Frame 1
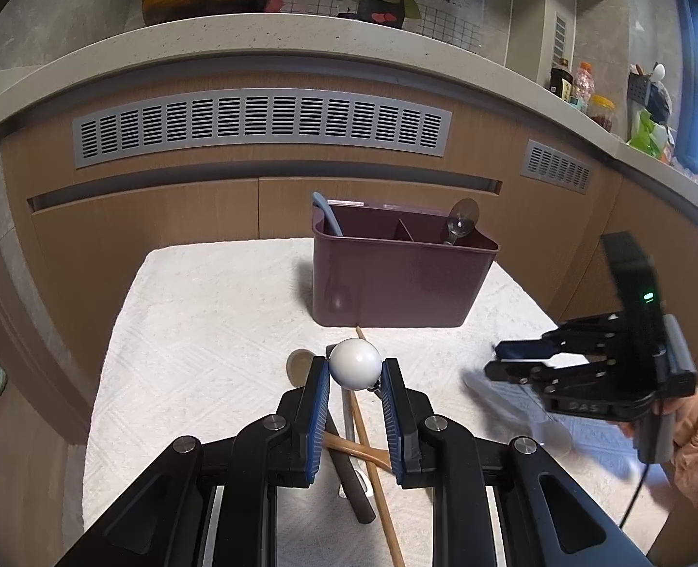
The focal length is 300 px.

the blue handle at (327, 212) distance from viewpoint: 293 millimeters
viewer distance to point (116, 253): 379 millimeters
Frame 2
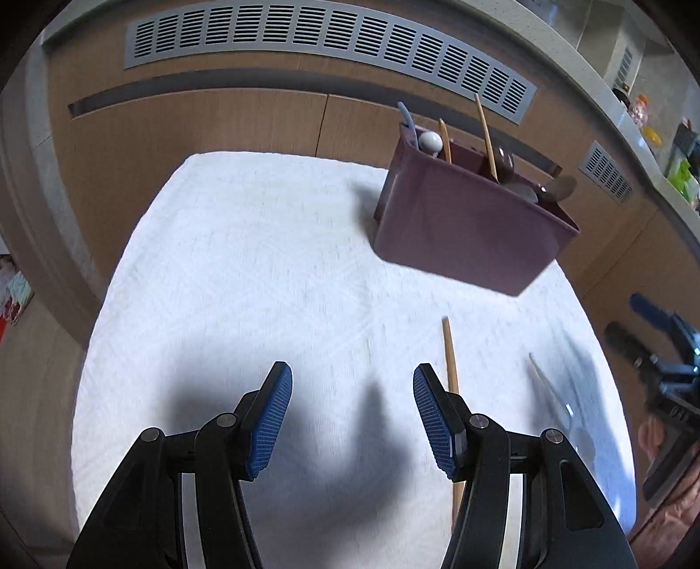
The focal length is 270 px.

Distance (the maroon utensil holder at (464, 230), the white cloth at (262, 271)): 161 millimeters
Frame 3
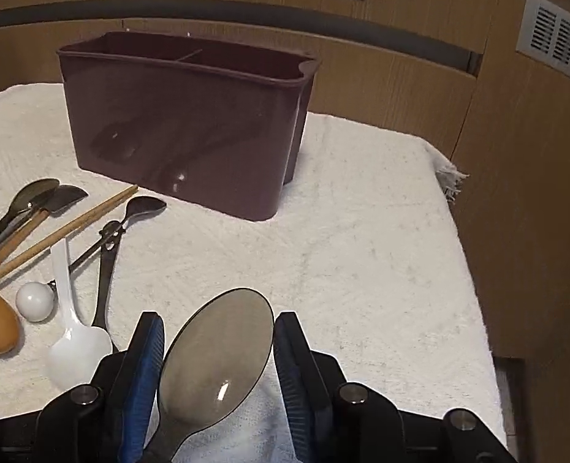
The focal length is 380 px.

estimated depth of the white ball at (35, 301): 164 millimeters
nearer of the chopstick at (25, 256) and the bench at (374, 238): the chopstick
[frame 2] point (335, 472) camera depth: 120 millimeters
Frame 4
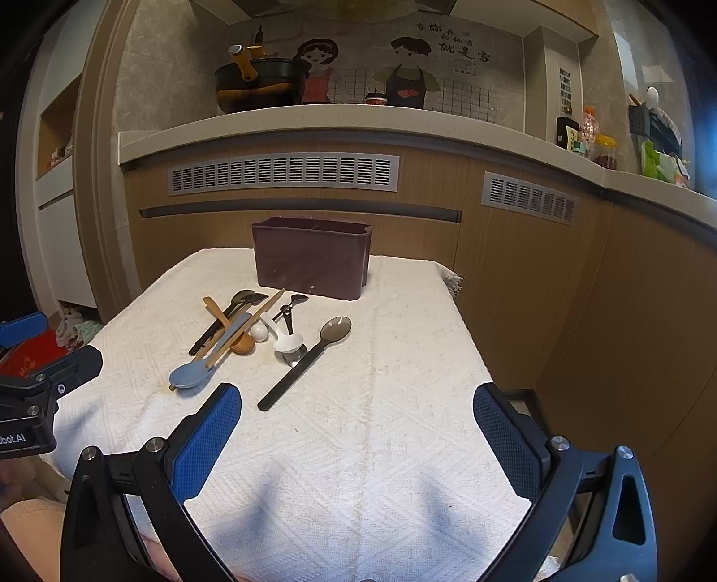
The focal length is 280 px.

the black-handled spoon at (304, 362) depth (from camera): 283 millimeters
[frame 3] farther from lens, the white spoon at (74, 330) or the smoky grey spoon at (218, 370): the white spoon
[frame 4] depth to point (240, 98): 587 millimeters
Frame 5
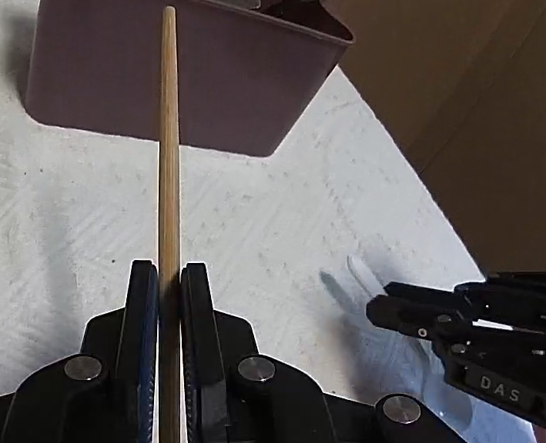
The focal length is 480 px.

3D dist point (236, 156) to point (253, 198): 36 millimeters
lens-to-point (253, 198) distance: 301 millimeters
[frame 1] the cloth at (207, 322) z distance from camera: 282 millimeters
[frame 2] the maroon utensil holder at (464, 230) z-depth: 200 millimeters
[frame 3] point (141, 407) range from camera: 78 millimeters
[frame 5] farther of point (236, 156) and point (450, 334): point (236, 156)
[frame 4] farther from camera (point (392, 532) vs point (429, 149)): point (429, 149)
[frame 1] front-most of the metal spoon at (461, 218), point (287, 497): point (287, 497)
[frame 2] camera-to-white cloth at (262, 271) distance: 196 millimeters
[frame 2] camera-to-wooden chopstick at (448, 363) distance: 182 millimeters
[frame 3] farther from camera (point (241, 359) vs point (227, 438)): point (227, 438)
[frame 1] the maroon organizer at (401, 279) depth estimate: 276 millimeters
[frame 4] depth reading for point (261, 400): 233 millimeters
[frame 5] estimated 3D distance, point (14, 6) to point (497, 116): 803 millimeters
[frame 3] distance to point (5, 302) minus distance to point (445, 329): -54 millimeters
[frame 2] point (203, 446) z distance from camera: 59 millimeters
